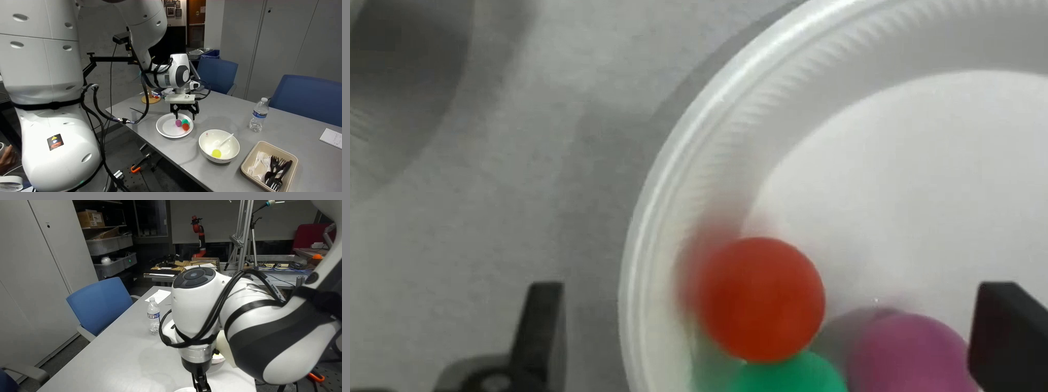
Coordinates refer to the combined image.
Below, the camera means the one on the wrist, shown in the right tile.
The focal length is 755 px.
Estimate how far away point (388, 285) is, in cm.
28.0
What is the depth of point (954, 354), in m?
0.229
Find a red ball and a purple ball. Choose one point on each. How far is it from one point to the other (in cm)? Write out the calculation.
Red ball: at (763, 300), depth: about 22.5 cm
Purple ball: at (914, 376), depth: about 22.6 cm
Difference across the image: about 5.1 cm
Depth difference = 22.6 - 22.5 = 0.1 cm
Straight-line distance = sqrt(difference across the image^2 + depth difference^2) = sqrt(5.1^2 + 0.1^2) = 5.1 cm
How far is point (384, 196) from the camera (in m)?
0.270
